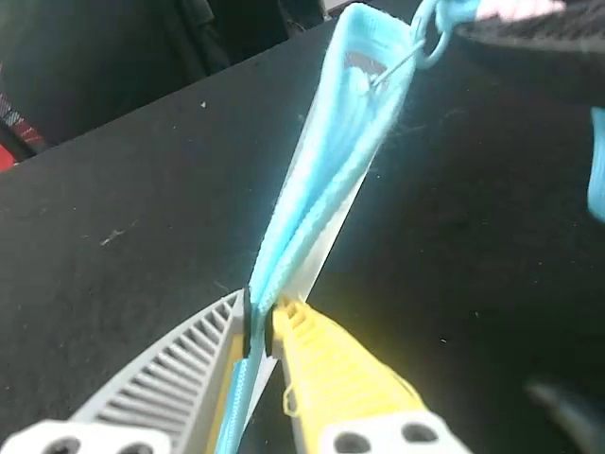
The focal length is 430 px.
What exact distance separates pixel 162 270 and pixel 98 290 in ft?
0.213

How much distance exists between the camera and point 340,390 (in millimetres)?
93

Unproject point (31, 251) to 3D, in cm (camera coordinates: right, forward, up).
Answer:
(-27.7, 46.0, -3.1)

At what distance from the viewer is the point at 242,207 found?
39.4 centimetres

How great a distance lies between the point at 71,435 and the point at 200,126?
0.452m

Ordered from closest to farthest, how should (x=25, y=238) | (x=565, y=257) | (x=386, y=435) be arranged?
(x=386, y=435), (x=565, y=257), (x=25, y=238)

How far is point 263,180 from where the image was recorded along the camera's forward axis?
0.407 m

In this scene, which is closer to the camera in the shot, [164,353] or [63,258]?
[164,353]

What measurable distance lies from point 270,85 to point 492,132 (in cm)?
25.4

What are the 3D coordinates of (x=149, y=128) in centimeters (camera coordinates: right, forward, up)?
(-17.5, 52.9, 11.5)

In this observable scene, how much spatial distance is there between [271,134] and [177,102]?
0.559ft

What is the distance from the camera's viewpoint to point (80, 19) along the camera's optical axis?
678mm

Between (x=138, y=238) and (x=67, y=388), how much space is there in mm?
140

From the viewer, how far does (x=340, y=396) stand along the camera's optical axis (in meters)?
0.091

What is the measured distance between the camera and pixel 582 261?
0.265 meters

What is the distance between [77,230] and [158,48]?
16.10 inches

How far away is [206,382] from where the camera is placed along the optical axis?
0.095 metres

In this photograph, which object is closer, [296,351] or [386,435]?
[386,435]

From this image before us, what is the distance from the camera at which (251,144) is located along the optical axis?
44.5cm

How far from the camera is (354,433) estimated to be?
0.243ft

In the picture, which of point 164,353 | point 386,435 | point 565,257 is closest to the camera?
point 386,435

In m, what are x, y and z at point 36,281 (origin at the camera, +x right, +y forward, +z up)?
(-0.254, 0.429, -0.059)
